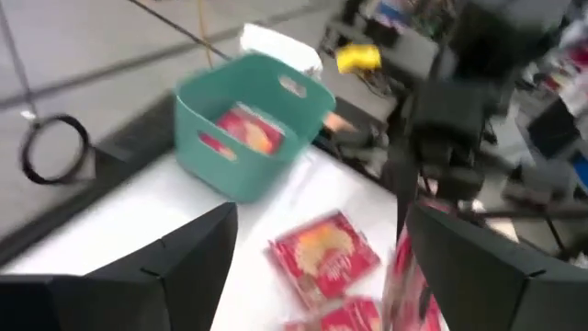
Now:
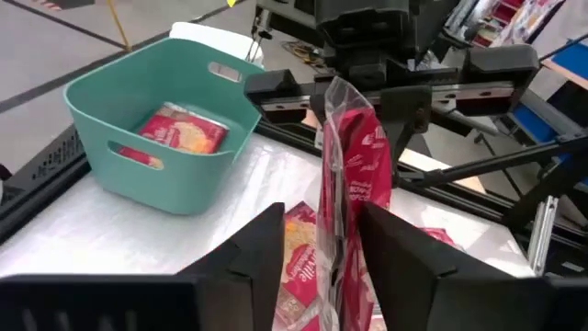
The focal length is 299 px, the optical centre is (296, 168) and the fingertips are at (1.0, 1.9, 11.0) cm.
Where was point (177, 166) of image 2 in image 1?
[247, 161]
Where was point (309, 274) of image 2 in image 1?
[335, 274]
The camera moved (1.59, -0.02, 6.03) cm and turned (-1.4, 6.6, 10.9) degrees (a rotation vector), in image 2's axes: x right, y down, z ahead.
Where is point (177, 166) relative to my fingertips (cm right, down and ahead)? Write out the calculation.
In image 1: (247, 161)
Lens distortion: small
Without the rotation = (247, 161) rotated by (1.4, -6.6, -10.9) degrees = (210, 166)
Parallax in x = 210 - 177 = 33 px
Pixels from centre = 210 - 296 = -86 px
Depth = (focal length · move right - pixels from centre · move ahead) / parallax = (299 · 1.59 - (-86) · 6.03) / 33 = (475.41 - (-518.58)) / 33 = 993.99 / 33 = 30.1 cm
Right of the camera = (x - centre x) · depth / focal length = (177 - 296) · 30.1 / 299 = -12.0 cm
Down from the camera = (y - centre y) · depth / focal length = (166 - 168) · 30.1 / 299 = -0.2 cm
Offset = (right, down, depth) - fingertips = (-12.0, -0.2, 30.1) - (1.0, 1.9, 11.0) = (-13.0, -2.1, 19.1) cm
Between the fingers? no
